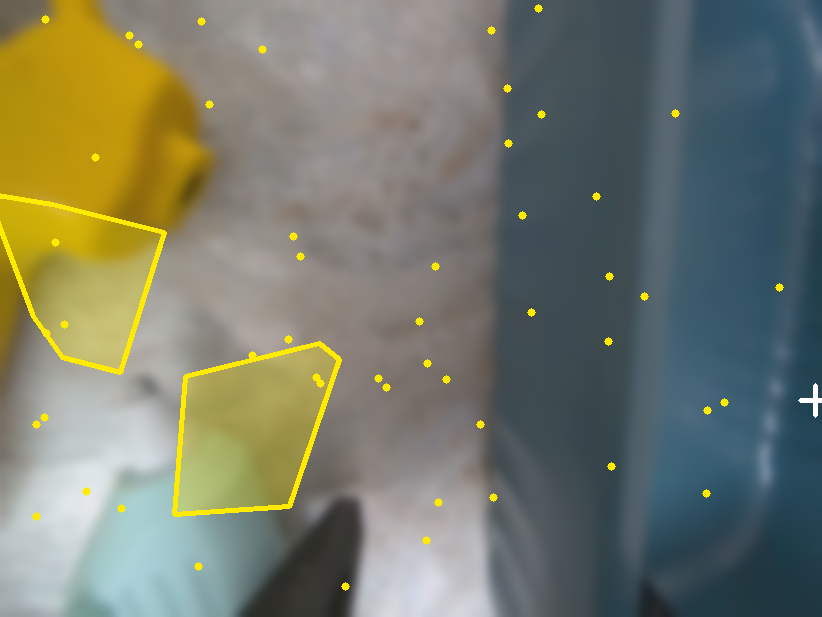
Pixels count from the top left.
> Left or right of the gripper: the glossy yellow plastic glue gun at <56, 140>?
Left.
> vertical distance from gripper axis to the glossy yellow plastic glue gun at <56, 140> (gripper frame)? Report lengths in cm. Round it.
Up 8 centimeters.
